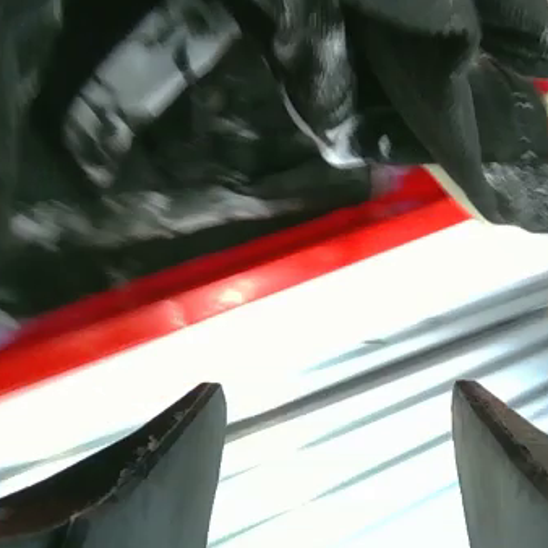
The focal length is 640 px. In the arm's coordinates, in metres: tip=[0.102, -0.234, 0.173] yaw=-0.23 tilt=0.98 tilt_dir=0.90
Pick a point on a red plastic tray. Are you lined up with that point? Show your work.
Red plastic tray: pixel (193, 292)
Going straight down, the gripper lands at: (145, 338)
Error right in the image: about 0.002 m
Error up in the image: about 0.021 m
Image right, in the arm's axes = (cos(yaw), sin(yaw)) = (cos(-0.23), sin(-0.23)) = (0.974, -0.228)
Image up, in the arm's axes = (-sin(yaw), cos(yaw)) = (0.228, 0.974)
Move = error right * image right + error up * image up = 0.002 * (0.974, -0.228) + 0.021 * (0.228, 0.974) = (0.007, 0.020) m
Target = tip + move = (0.102, -0.234) + (0.007, 0.020) = (0.109, -0.214) m
Length of the move = sqrt(0.007^2 + 0.020^2) = 0.021 m
Lined up (within 0.02 m)? 0.021 >= 0.02, so no
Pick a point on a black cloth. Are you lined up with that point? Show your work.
Black cloth: pixel (341, 38)
Going straight down, the gripper lands at: (145, 338)
Error right in the image: about 0.000 m
Error up in the image: about 0.079 m
Image right, in the arm's axes = (cos(yaw), sin(yaw)) = (cos(-0.23), sin(-0.23)) = (0.974, -0.228)
Image up, in the arm's axes = (-sin(yaw), cos(yaw)) = (0.228, 0.974)
Move = error right * image right + error up * image up = 0.000 * (0.974, -0.228) + 0.079 * (0.228, 0.974) = (0.018, 0.077) m
Target = tip + move = (0.102, -0.234) + (0.018, 0.077) = (0.120, -0.157) m
Length of the move = sqrt(0.018^2 + 0.077^2) = 0.079 m
Lined up (within 0.02 m)? 0.079 >= 0.02, so no
